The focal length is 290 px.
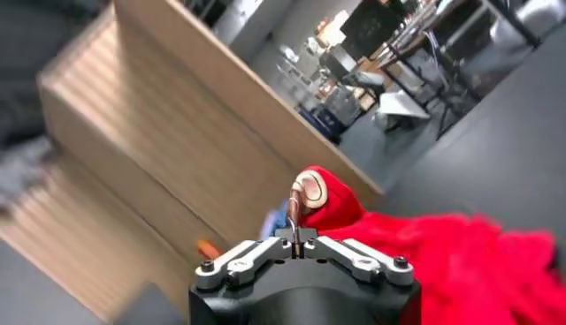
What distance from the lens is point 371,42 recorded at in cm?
206.2

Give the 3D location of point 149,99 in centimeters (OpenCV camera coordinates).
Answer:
(-63.6, -30.5, 137.5)

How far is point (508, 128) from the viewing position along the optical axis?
1.403 feet

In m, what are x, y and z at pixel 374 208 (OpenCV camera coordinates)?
(0.185, 0.092, 0.593)

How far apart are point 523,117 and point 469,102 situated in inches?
84.90

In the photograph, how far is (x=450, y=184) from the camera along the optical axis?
0.443 metres

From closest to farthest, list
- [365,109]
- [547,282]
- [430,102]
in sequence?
[547,282], [430,102], [365,109]

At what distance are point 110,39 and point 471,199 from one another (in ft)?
5.151

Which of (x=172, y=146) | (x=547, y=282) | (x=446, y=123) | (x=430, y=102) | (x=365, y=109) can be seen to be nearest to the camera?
(x=547, y=282)

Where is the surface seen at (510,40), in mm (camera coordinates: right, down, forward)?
(1882, -1023, 2386)

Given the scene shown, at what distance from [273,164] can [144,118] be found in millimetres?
653

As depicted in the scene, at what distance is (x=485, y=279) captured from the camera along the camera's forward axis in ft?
0.886

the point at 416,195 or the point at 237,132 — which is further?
the point at 237,132

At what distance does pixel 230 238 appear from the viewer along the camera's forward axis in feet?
4.702

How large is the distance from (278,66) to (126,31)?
551.3 cm

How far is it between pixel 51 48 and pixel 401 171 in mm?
4485

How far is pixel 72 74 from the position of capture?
1340 millimetres

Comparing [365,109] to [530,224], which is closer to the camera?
[530,224]

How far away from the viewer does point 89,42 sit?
1338 millimetres

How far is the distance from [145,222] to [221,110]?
889 millimetres

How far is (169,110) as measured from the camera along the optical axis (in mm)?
1389

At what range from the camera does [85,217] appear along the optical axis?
164.2 cm

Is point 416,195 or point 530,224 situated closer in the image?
point 530,224
